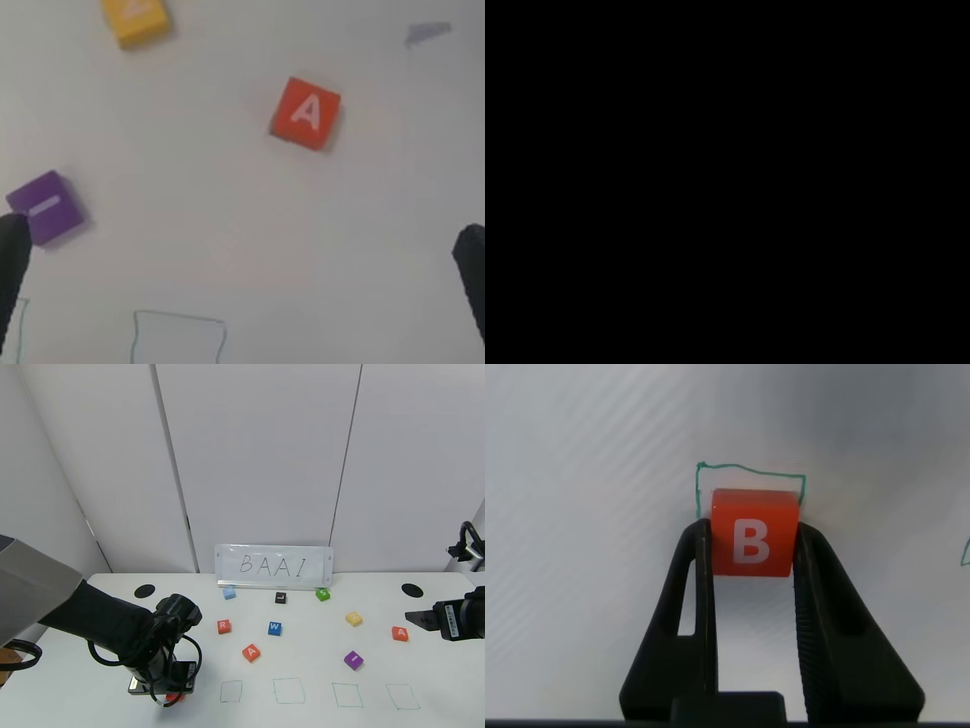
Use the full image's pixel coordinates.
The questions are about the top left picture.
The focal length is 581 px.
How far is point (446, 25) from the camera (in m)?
0.334
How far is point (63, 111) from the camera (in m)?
0.322
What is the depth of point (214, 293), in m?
0.322
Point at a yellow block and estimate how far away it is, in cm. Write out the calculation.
Position in the image: (132, 9)
Edges: (105, 21), (162, 0)
Span in pixels = √((162 − 105)² + (21 − 0)²) = 61 px
Physical span ≈ 3.3 cm
Distance = focal length × physical span / span in pixels = 581 × 3.3 / 61 = 31.4 cm
